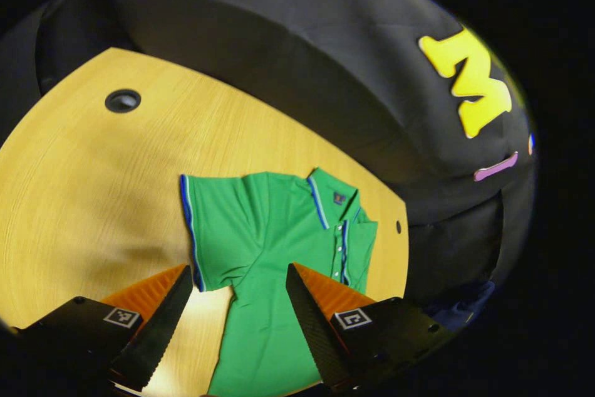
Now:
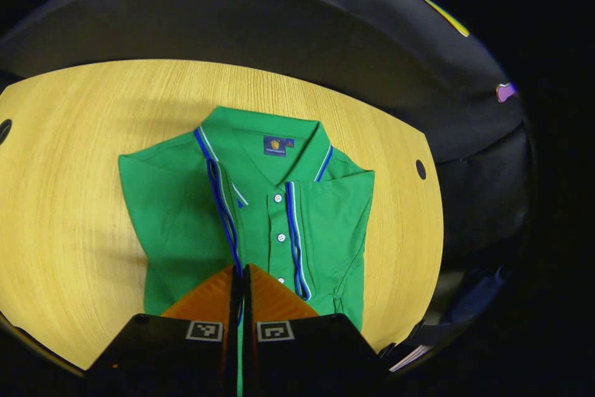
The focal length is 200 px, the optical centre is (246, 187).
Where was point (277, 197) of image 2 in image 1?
[339, 227]
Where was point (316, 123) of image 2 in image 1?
[356, 189]
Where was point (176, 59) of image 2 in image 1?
[289, 119]
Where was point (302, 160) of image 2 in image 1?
[349, 209]
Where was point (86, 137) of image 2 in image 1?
[241, 156]
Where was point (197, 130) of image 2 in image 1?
[309, 179]
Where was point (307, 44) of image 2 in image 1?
[366, 140]
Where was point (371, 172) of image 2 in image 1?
[376, 223]
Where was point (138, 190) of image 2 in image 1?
[282, 208]
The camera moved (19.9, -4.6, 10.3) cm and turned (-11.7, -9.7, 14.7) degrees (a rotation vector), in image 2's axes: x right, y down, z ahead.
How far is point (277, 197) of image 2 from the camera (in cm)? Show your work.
Same point in image 1: (339, 227)
Lens distortion: too large to triangulate
Estimated depth ~ 20.1 cm
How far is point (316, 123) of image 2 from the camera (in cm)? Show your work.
Same point in image 1: (356, 189)
Lens distortion: too large to triangulate
Estimated depth ~ 24.3 cm
